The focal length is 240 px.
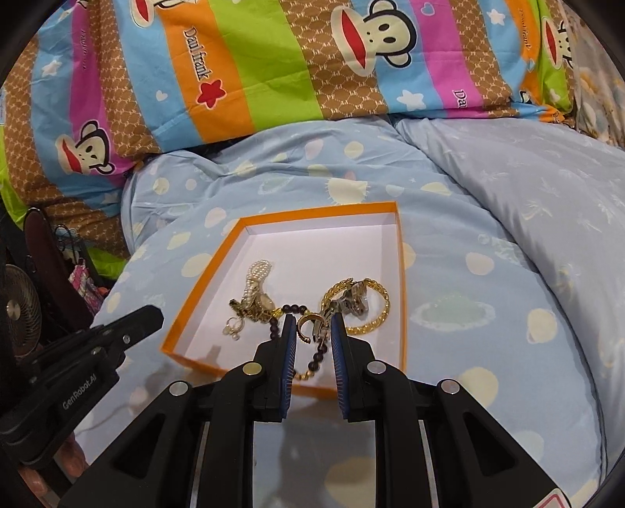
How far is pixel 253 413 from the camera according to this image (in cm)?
6.4

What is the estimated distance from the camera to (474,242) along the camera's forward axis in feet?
0.703

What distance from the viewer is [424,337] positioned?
0.166m

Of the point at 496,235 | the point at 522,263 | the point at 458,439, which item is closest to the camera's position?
the point at 458,439

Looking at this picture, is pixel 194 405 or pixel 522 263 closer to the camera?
pixel 194 405

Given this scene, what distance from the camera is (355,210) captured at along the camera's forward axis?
0.896 ft

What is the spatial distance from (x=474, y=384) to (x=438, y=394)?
0.341ft

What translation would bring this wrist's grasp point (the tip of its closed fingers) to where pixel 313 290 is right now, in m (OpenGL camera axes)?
(-0.002, 0.010, -0.102)

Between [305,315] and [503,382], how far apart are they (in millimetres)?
175

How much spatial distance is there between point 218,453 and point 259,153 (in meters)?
0.528

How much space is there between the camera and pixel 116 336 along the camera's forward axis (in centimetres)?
10.1

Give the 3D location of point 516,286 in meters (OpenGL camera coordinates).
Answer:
(0.186, -0.021, -0.163)

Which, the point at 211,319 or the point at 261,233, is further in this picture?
the point at 261,233

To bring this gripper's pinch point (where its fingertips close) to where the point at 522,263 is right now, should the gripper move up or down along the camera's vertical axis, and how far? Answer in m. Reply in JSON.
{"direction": "up", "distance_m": 0.036}

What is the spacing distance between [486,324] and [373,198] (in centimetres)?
21.0

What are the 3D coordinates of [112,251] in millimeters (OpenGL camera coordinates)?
(-645, 36, -575)

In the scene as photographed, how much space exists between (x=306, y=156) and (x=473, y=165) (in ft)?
0.956

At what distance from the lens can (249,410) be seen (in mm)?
63

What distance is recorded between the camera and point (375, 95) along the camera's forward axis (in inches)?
16.74

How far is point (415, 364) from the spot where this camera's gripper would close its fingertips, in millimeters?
85

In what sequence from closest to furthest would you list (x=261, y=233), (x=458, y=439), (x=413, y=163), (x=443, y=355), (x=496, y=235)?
(x=458, y=439) → (x=443, y=355) → (x=496, y=235) → (x=261, y=233) → (x=413, y=163)

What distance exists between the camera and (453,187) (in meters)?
0.298

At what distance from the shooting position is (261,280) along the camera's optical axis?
0.253 m

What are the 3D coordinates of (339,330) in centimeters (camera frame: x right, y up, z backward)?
(1.1, -3.0, -10.4)

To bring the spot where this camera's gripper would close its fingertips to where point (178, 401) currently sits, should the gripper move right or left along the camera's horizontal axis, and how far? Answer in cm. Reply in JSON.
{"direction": "left", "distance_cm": 4.3}

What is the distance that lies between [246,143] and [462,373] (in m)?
0.558
